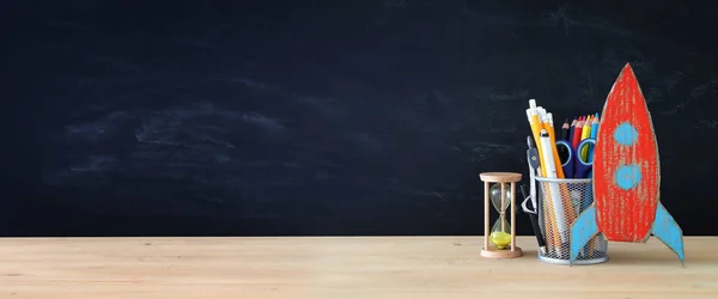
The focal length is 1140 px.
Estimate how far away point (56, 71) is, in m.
1.474
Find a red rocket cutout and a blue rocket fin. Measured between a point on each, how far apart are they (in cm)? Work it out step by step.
Red rocket cutout: at (627, 176), depth ≈ 124.4 cm
Blue rocket fin: at (668, 231), depth ≈ 124.3 cm
Offset across the image ≈ 7.5 cm
Depth offset = 124.4 - 124.3 = 0.1 cm
Distance = √(offset across the image² + depth offset²) = √(7.5² + 0.1²) = 7.5 cm
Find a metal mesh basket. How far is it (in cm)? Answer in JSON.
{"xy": [563, 217], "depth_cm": 127.1}
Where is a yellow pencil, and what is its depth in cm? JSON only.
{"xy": [536, 132], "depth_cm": 128.1}
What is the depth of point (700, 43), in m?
1.456
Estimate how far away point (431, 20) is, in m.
1.459
